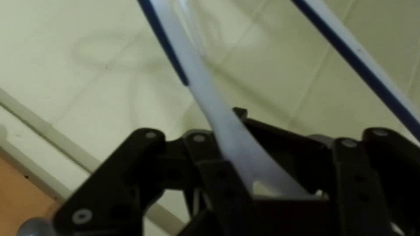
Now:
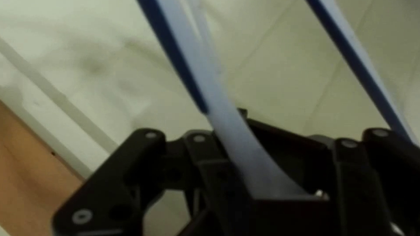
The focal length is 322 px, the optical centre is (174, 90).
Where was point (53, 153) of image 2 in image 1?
[27, 177]
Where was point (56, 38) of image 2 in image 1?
[42, 75]
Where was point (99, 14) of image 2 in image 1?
[80, 47]
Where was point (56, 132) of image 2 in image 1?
[35, 158]
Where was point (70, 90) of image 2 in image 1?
[56, 119]
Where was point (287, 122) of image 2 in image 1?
[273, 114]
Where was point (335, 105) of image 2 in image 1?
[328, 88]
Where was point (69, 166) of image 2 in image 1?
[41, 186]
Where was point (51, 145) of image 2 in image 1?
[31, 170]
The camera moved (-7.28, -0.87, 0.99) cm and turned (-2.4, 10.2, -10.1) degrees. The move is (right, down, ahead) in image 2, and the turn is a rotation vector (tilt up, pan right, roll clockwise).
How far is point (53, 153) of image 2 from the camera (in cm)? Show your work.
In image 1: (27, 177)
Lens distortion: small
Without the rotation = (27, 177) rotated by (2.4, -10.2, 10.1) degrees = (-61, 136)
Disparity in x = -61 − 53 = -114 px
Pixels from centre = -61 − 174 = -235 px
Depth = (focal length × move right − pixels from centre × move ahead) / disparity = (322 × (-7.28) − (-235) × 0.99) / (-114) = (-2344.16 − (-232.65)) / (-114) = -2111.51 / (-114) = 18.5 cm
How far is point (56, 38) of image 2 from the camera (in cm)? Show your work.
In image 1: (42, 75)
Lens distortion: small
Without the rotation = (42, 75) rotated by (2.4, -10.2, 10.1) degrees = (-25, 29)
Disparity in x = -25 − 56 = -81 px
Pixels from centre = -25 − 174 = -199 px
Depth = (focal length × move right − pixels from centre × move ahead) / disparity = (322 × (-7.28) − (-199) × 0.99) / (-81) = (-2344.16 − (-197.01)) / (-81) = -2147.15 / (-81) = 26.5 cm
